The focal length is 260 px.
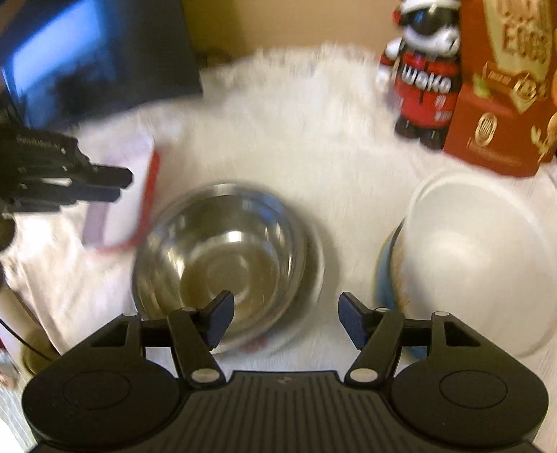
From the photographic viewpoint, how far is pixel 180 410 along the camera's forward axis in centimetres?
4.2

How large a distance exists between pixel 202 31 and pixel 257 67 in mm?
155

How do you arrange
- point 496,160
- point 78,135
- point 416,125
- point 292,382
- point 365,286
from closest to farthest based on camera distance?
point 292,382, point 365,286, point 496,160, point 416,125, point 78,135

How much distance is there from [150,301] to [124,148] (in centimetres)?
25.2

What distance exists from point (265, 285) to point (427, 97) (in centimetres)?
30.1

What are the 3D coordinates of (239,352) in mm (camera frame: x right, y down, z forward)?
(-37, 118, 233)

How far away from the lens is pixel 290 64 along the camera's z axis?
387mm

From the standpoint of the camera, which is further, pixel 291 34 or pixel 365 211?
pixel 291 34

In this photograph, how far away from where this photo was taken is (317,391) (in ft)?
0.165

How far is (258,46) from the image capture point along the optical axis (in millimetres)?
406

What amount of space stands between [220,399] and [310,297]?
0.215 metres

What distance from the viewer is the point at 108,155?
40.8 cm

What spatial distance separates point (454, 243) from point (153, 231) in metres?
0.291

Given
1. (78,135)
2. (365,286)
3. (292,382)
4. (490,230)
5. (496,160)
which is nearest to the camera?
(292,382)

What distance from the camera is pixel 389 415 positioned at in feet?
0.132

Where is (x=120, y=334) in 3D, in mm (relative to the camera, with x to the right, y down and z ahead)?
(-52, 35, 72)

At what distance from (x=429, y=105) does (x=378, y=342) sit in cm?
33.0

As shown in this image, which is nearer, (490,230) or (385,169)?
(490,230)

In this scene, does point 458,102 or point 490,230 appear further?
point 458,102

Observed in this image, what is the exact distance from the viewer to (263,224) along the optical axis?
26.6cm

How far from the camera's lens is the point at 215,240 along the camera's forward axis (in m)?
0.288

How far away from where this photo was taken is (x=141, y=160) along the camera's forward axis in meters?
0.356

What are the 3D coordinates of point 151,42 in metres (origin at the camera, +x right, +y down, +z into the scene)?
(-0.200, -0.286, 0.312)
